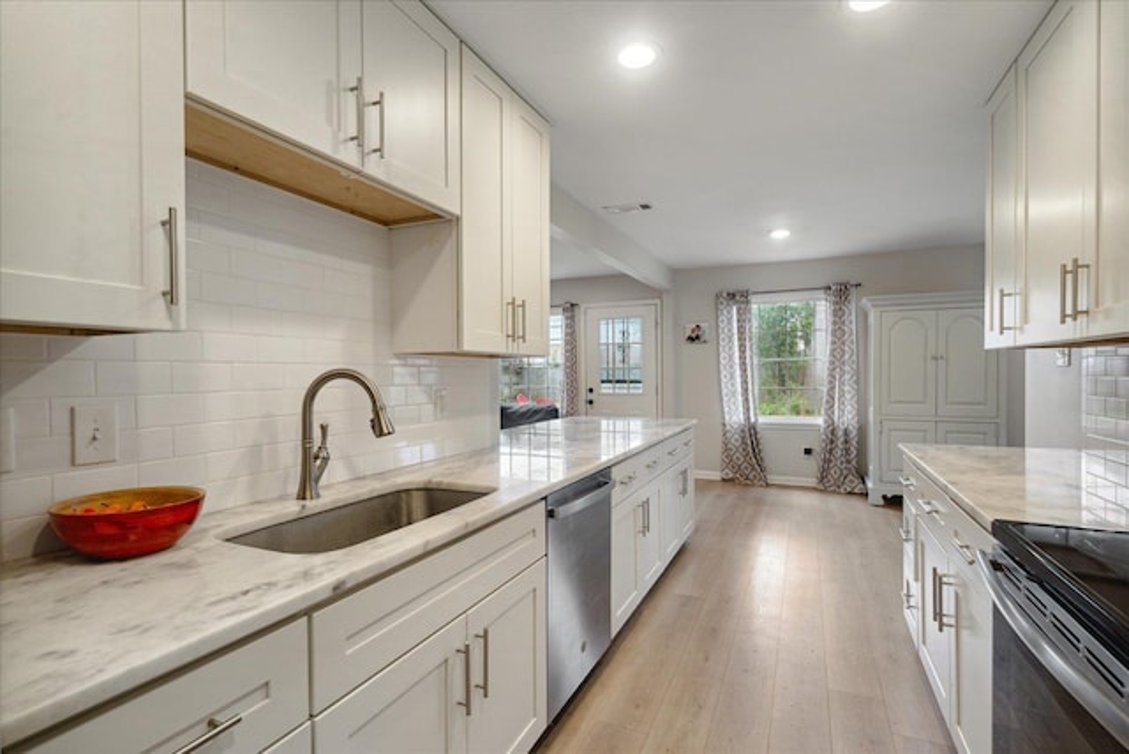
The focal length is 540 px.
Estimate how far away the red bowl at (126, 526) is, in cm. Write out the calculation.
Opposite edges: (49, 523), (204, 500)
Real size ≈ 29.1 cm
Size in pixels = √((204 − 49)² + (523 − 500)²) = 157 px
Depth = focal length × real size ÷ size in pixels = 540 × 29.1 ÷ 157 = 100.1 cm
